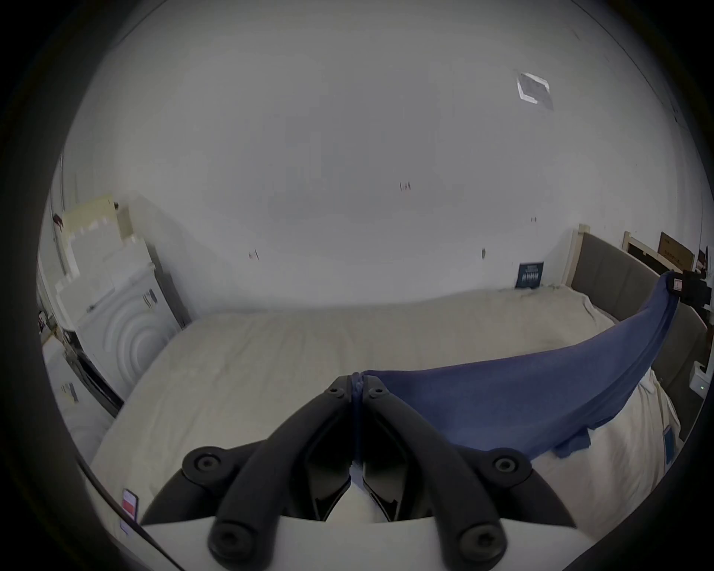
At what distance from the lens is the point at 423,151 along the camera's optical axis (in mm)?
617

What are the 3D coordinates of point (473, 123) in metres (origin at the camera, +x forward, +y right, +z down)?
(0.543, 0.426, -0.598)

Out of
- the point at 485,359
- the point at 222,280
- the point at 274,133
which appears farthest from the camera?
the point at 222,280

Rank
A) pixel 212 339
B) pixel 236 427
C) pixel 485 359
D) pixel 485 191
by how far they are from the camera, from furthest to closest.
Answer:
1. pixel 212 339
2. pixel 485 191
3. pixel 485 359
4. pixel 236 427

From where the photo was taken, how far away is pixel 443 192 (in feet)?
2.240

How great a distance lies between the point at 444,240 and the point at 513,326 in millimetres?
419

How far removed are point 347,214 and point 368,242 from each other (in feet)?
0.435

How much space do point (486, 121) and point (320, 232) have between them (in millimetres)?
792

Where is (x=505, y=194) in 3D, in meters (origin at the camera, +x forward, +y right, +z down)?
(0.661, 0.598, -0.369)

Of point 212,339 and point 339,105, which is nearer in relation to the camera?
point 339,105

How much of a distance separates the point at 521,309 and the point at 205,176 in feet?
4.612

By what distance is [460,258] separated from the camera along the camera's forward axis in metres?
0.801

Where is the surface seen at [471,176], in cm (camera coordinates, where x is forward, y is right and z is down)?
(64.5, 42.5, -41.0)

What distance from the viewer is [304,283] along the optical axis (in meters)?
0.879

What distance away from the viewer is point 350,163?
25.60 inches

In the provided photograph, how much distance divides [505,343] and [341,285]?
0.654 metres

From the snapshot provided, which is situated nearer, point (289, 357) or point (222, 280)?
point (289, 357)

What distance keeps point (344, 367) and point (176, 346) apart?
773 mm

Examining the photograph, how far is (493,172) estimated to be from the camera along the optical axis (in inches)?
24.66

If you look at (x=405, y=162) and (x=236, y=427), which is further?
(x=405, y=162)

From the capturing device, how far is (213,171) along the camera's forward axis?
0.648 metres

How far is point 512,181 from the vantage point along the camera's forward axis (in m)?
0.631

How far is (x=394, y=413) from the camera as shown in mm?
73
